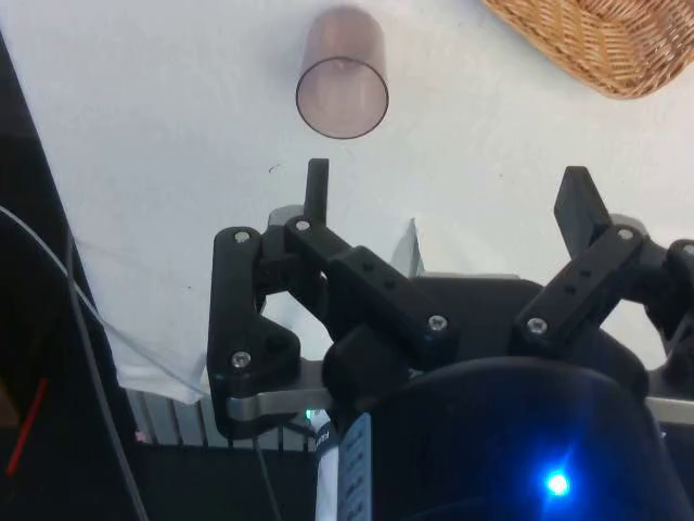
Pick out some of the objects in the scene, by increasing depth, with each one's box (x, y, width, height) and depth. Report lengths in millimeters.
1. translucent plastic cup: [296, 7, 93, 132]; 485 mm
2. brown wicker basket: [485, 0, 209, 99]; 528 mm

